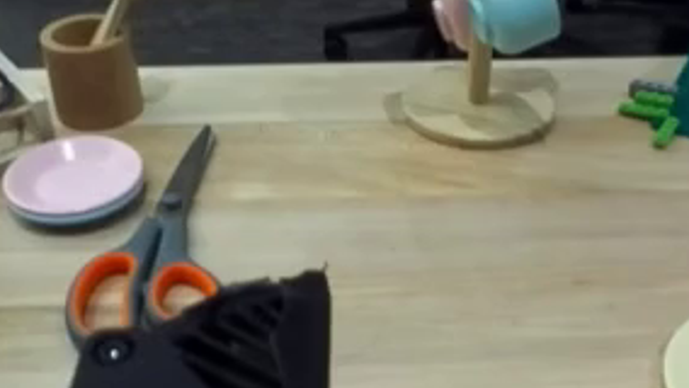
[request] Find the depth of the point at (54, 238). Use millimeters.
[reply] 489 millimeters
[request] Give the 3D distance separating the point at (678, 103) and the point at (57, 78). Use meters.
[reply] 0.414 meters
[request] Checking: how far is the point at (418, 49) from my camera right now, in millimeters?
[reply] 2581 millimeters
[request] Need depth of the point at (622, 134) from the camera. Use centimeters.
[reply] 58.0 centimeters
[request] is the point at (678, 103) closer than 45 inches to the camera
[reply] Yes
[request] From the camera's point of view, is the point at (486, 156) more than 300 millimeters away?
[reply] Yes
